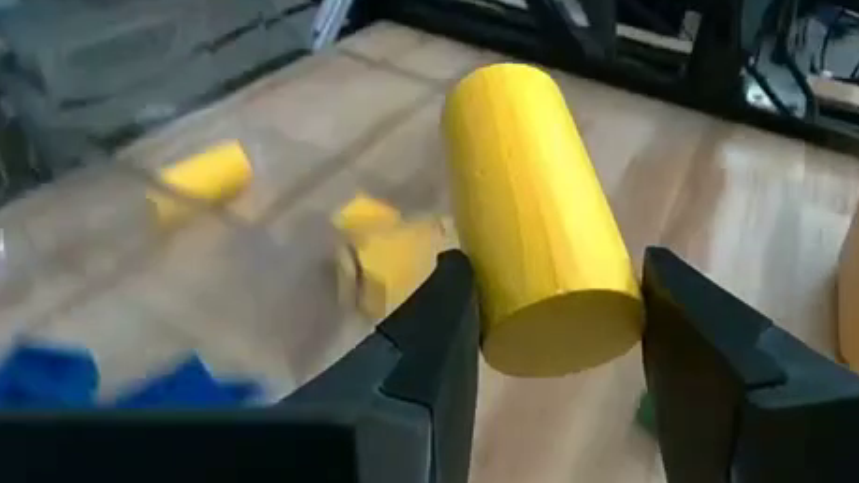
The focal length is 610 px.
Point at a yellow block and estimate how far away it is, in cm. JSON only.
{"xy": [539, 234], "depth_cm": 9.3}
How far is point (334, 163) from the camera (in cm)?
43.5
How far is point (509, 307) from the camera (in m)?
0.088
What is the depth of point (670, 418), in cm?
8.1
